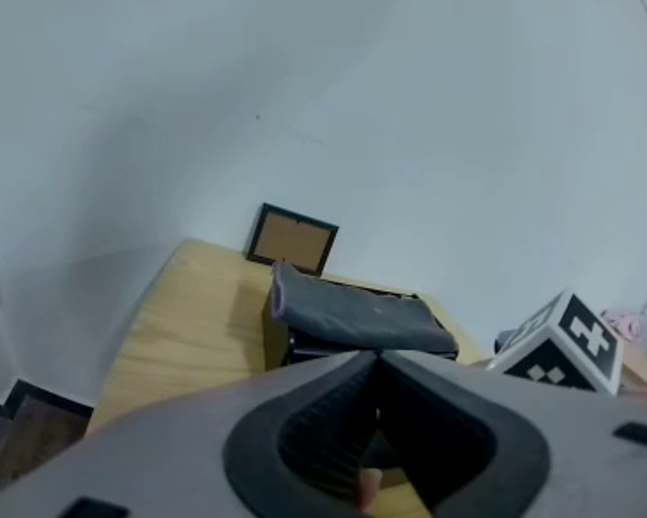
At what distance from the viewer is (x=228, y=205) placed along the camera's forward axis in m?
0.48

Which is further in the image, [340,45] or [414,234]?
[414,234]

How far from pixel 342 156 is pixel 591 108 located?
2.799 feet

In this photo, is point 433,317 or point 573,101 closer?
point 433,317

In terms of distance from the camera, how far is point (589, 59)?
41.3cm

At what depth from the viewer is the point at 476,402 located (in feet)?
0.21

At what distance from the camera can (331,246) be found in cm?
54.3

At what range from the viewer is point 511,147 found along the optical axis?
518mm

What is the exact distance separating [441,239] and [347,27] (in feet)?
1.64

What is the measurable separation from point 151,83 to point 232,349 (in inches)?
16.65

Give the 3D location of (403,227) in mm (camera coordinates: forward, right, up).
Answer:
(563, 176, 68)

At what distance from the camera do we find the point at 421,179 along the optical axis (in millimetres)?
518

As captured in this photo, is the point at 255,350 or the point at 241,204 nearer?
the point at 255,350

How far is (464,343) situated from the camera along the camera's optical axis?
51.3 centimetres

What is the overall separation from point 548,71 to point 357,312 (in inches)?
30.23

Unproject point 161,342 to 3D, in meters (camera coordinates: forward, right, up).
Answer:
(0.285, -0.181, -0.095)

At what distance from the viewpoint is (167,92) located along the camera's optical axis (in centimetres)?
36.7

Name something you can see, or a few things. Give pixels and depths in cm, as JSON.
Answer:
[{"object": "box", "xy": [276, 336], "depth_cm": 29.9}]
